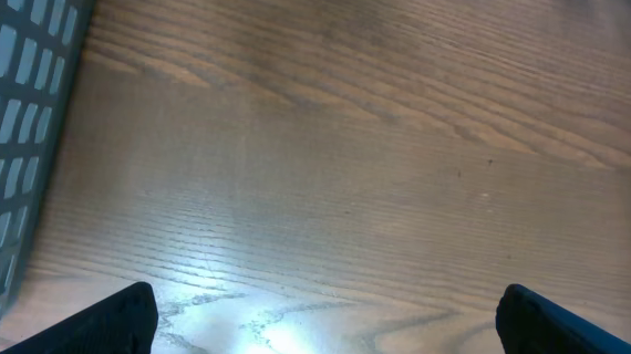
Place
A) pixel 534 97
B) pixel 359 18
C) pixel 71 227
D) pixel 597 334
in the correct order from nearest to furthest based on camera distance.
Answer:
pixel 597 334 < pixel 71 227 < pixel 359 18 < pixel 534 97

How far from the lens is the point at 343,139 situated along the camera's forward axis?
1.138ft

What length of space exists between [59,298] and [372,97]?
332mm

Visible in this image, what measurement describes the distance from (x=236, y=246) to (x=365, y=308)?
0.472 feet

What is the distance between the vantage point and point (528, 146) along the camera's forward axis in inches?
15.08

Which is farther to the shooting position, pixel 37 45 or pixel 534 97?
pixel 534 97

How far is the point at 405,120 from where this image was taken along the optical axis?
356mm

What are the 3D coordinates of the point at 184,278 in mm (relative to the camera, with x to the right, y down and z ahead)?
(-119, 92, 328)

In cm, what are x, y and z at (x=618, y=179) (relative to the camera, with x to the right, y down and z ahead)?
(35.3, 0.3, 40.6)

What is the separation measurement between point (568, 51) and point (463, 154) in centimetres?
17.1

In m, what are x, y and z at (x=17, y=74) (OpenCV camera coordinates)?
(-0.180, -0.062, 0.220)

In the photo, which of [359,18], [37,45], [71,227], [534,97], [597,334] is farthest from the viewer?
[534,97]

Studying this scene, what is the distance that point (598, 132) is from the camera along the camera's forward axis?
0.398 meters

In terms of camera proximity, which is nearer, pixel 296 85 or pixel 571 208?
pixel 296 85

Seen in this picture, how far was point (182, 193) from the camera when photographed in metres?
0.324

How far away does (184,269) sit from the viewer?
328mm

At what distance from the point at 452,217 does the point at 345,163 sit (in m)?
0.128

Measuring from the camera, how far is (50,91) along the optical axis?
268 mm

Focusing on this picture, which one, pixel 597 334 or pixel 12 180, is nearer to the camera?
pixel 597 334

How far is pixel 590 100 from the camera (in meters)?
0.394

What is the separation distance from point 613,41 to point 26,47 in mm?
549

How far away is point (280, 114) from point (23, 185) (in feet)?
0.672

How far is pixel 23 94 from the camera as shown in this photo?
233 millimetres
